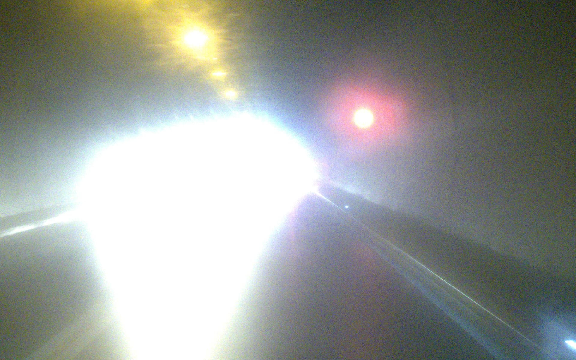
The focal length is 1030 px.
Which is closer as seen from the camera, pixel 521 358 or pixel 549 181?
pixel 521 358

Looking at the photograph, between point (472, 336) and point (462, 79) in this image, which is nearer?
point (472, 336)

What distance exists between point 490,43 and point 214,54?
1745 cm

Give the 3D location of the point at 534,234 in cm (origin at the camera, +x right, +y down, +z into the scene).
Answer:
(336, 78, 1387)

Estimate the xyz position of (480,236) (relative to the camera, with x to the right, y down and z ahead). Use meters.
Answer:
(3.28, 1.02, 17.36)

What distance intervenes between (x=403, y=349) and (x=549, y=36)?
6.34 m

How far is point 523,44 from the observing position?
14.5m

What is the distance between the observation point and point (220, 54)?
33.1 meters

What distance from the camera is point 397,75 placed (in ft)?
96.1

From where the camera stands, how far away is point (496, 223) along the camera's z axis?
16365mm

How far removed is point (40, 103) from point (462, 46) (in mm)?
14344

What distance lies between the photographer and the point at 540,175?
553 inches

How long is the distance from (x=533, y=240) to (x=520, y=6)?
126 inches

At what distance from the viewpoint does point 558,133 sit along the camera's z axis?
42.9 feet

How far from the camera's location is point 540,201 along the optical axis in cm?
1395

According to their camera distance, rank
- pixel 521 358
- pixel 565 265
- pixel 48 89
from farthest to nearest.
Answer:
pixel 48 89 > pixel 565 265 > pixel 521 358

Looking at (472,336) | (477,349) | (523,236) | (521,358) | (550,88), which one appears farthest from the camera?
(523,236)

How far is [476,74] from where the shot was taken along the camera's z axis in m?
18.0

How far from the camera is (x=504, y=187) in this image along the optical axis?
16.4 meters

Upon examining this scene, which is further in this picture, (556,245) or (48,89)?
(48,89)

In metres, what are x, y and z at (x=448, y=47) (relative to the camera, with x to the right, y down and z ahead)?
(3.11, -2.44, 19.64)

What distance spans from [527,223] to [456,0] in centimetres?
564

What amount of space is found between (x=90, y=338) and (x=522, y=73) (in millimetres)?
8362
